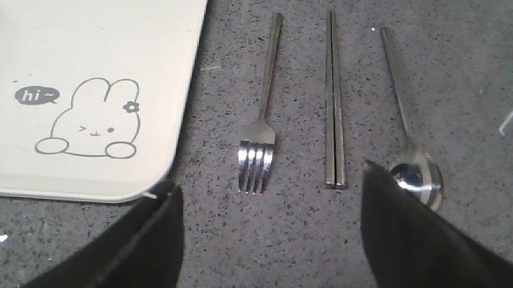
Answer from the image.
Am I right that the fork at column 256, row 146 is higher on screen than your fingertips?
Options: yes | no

yes

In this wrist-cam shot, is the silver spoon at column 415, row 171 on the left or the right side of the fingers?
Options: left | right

right

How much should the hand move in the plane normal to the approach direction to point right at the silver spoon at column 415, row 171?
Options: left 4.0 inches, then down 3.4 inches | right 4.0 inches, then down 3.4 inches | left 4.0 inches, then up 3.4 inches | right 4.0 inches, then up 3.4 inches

right 4.0 inches, then down 3.4 inches

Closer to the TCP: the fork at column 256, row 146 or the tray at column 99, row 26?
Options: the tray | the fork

the fork

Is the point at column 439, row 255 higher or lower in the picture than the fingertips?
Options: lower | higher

lower

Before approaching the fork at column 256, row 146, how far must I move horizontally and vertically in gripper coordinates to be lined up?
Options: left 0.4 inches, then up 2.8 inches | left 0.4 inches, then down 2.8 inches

left 0.4 inches, then down 2.8 inches

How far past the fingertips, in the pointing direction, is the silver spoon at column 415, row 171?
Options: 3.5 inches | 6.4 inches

6.4 inches

